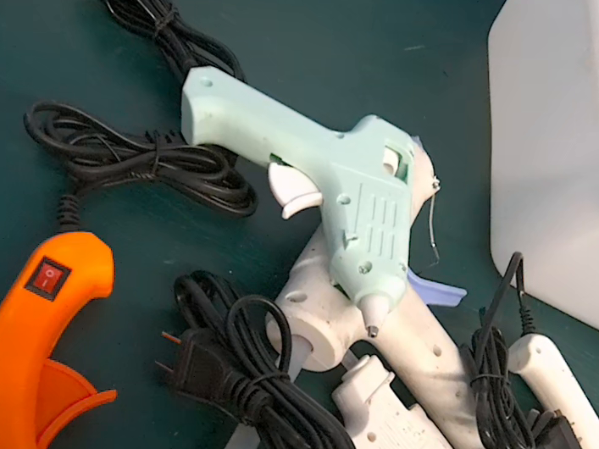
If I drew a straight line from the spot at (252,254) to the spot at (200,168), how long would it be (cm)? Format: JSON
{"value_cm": 4.4}
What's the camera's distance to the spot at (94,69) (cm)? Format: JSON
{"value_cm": 29.3}
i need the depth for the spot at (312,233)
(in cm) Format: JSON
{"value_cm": 29.9}
